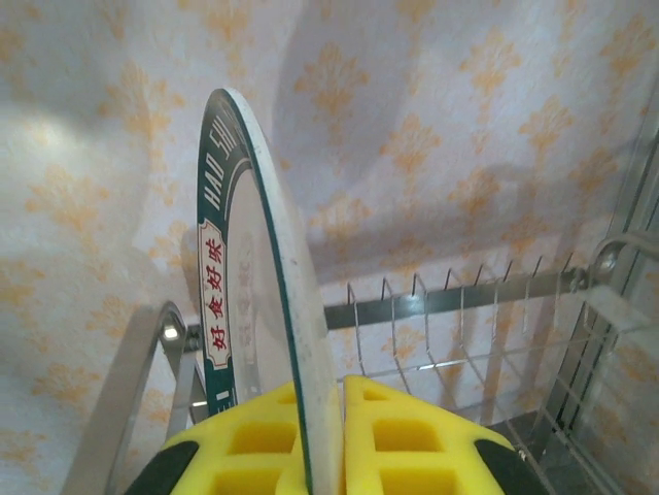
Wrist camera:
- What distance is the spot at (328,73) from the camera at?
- ~0.314 metres.
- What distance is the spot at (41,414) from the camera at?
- ~0.395 metres.
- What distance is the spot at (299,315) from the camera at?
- ~0.057 metres.
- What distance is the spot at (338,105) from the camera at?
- ~0.328 metres.
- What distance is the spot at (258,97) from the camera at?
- ~0.308 metres.
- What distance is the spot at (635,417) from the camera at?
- ~0.537 metres.
